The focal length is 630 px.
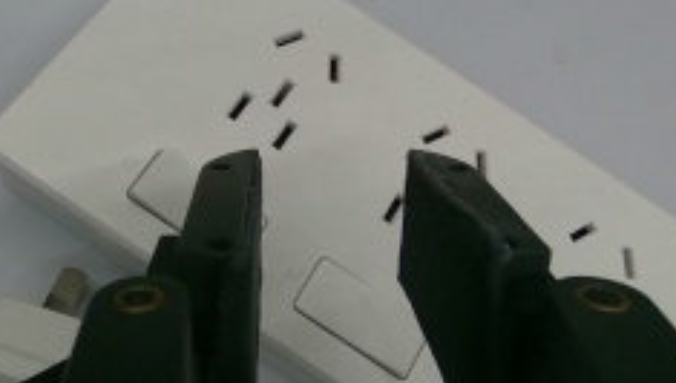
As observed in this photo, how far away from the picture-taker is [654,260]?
16.2cm

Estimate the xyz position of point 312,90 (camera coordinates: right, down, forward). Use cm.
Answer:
(-0.7, -2.5, 15.4)

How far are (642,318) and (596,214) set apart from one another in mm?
95

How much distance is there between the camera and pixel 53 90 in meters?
0.137

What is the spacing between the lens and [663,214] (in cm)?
16.7

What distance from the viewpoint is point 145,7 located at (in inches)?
5.92

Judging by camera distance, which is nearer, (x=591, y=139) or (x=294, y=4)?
(x=294, y=4)

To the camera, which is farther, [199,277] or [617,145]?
[617,145]

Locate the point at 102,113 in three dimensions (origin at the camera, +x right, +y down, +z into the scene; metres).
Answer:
(-0.054, -0.018, 0.138)

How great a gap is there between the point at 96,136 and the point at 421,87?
0.081 m

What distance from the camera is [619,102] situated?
208 mm

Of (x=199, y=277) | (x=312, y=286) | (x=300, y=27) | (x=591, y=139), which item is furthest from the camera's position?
(x=591, y=139)

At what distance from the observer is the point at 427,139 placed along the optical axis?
157 mm

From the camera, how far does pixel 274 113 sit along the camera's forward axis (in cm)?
14.9

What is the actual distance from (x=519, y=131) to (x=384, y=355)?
69 mm

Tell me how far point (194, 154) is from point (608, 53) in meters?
0.147

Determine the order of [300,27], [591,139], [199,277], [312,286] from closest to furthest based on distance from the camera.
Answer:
[199,277] < [312,286] < [300,27] < [591,139]

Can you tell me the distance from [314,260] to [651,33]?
155 millimetres

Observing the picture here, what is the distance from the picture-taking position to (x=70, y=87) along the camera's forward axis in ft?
0.455

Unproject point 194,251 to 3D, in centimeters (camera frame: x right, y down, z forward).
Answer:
(-1.8, 0.8, 7.7)

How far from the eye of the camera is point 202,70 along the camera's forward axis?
0.486 feet
